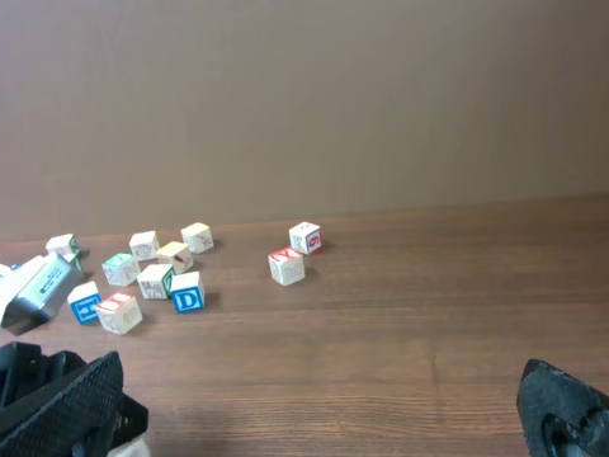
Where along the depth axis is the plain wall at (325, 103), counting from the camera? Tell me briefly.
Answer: The plain wall at (325, 103) sits about 22.2 inches away.
